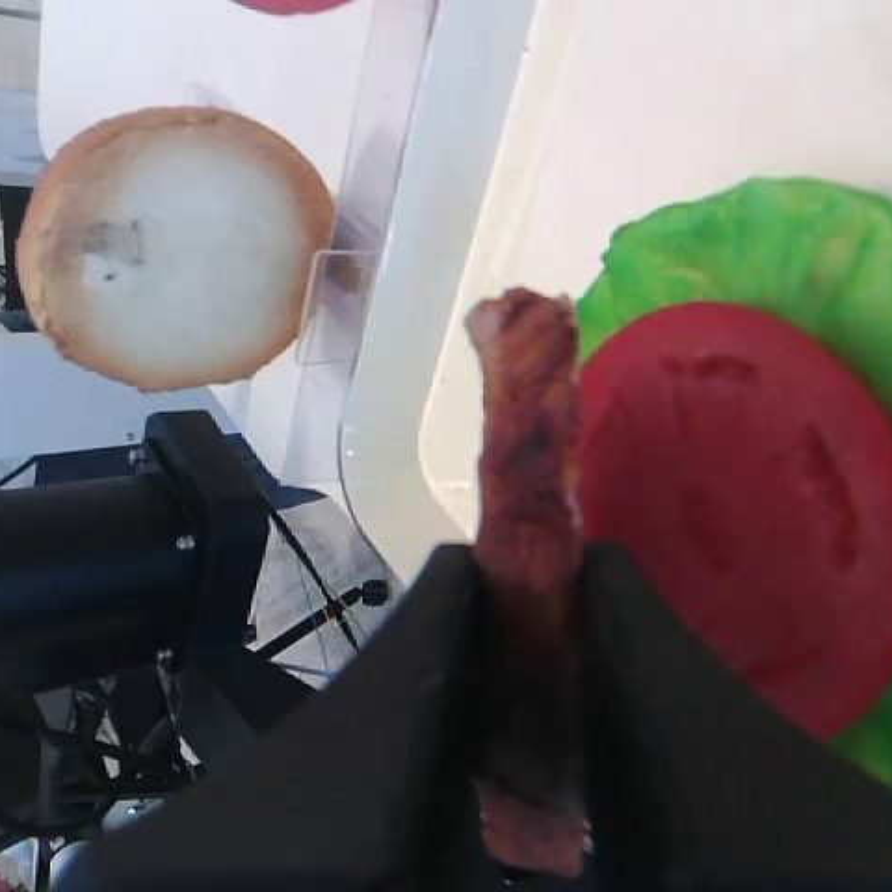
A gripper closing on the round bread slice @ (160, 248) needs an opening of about 86 mm.
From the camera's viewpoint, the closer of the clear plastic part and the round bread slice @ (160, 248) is the round bread slice.
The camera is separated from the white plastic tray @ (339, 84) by 315 mm.
